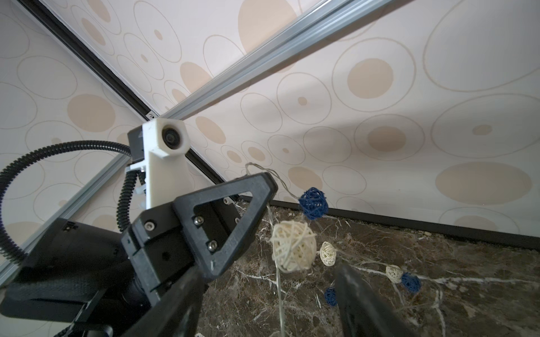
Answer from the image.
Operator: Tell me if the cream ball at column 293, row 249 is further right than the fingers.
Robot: Yes.
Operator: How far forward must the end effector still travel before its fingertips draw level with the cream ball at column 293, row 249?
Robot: I'd say 2.0 cm.
